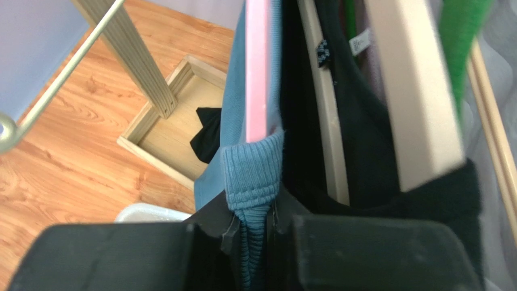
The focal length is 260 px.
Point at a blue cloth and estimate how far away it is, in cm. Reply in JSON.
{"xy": [243, 171], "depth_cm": 8.6}
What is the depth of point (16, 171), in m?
0.532
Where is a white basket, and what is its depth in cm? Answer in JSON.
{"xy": [140, 212], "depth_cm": 41.0}
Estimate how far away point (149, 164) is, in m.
0.537
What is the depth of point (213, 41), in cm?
63.2
